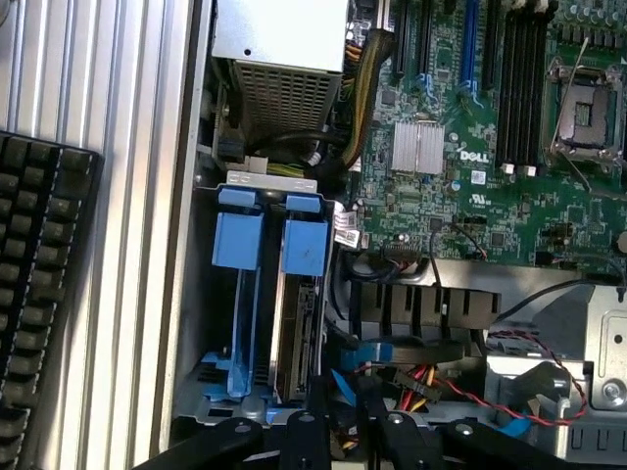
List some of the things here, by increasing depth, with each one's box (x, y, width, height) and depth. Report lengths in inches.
1. silver heat sink: [234, 61, 107, 77]; 8.7 in
2. black cable bundle: [247, 130, 99, 25]; 9.7 in
3. black cable bundle: [342, 29, 53, 139]; 9.9 in
4. red cable: [436, 331, 152, 96]; 10.3 in
5. black keyboard: [0, 132, 102, 338]; 11.7 in
6. black cable bundle: [341, 252, 59, 31]; 12.6 in
7. silver heat sink: [391, 121, 54, 53]; 12.7 in
8. black memory slot: [394, 0, 17, 77]; 12.9 in
9. black memory slot: [416, 0, 17, 74]; 12.9 in
10. black memory slot: [482, 0, 19, 90]; 13.2 in
11. black memory slot: [496, 13, 21, 153]; 13.3 in
12. green motherboard: [352, 0, 275, 268]; 13.3 in
13. black memory slot: [530, 4, 25, 162]; 13.3 in
14. metal CPU socket: [544, 66, 79, 100]; 13.6 in

